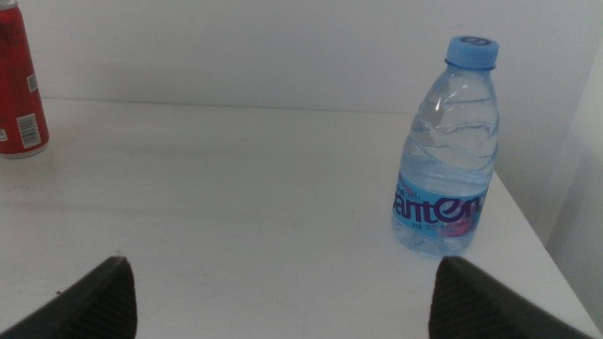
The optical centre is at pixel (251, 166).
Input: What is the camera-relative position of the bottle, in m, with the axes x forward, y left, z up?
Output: (0.345, -0.141, 0.014)
